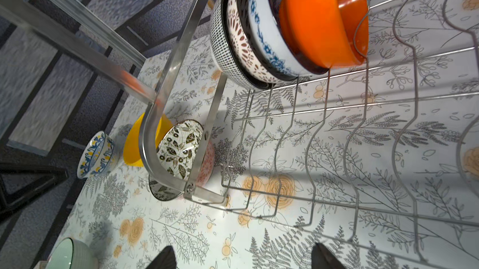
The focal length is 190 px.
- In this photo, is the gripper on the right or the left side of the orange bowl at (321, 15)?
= left
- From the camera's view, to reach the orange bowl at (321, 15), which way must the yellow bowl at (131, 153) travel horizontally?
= right
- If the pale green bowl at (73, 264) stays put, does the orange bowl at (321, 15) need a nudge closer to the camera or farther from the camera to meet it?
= farther
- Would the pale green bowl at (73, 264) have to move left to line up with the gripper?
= no
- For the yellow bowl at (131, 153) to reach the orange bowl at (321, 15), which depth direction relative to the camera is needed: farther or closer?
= closer
